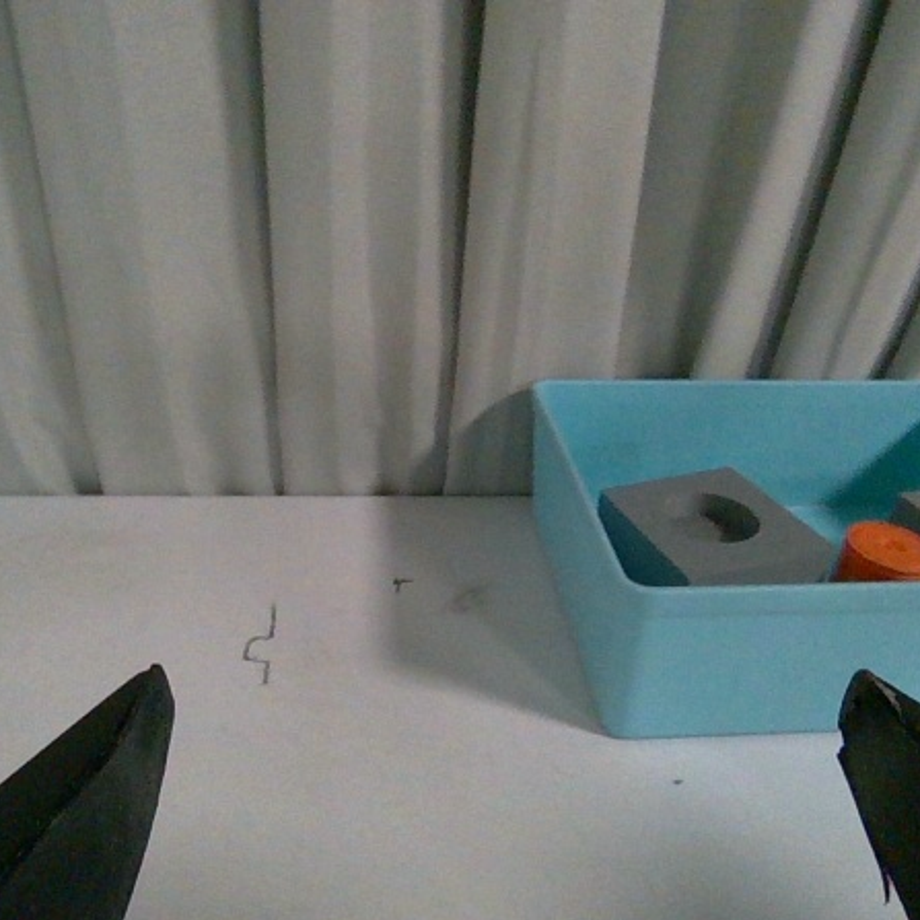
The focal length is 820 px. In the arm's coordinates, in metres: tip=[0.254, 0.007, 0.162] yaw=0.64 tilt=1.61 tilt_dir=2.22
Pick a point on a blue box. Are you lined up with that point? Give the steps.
Blue box: pixel (785, 639)
Going straight down, the gripper lands: below the picture
Offset right in the picture ≈ 0.169 m
Offset up in the picture ≈ 0.227 m
Picture right, in the arm's axes = (cos(yaw), sin(yaw)) = (cos(0.64), sin(0.64)) = (0.802, 0.597)
Picture up, in the arm's axes = (-sin(yaw), cos(yaw)) = (-0.597, 0.802)
Move = offset right × picture right + offset up × picture up = 0.169 × (0.802, 0.597) + 0.227 × (-0.597, 0.802) = (0.000, 0.283) m
Target = tip + move = (0.254, 0.007) + (0.000, 0.283) = (0.254, 0.290) m
Distance to move = √(0.000² + 0.283²) = 0.283 m
Lined up (within 0.02 m)? 0.283 ≥ 0.02, so no
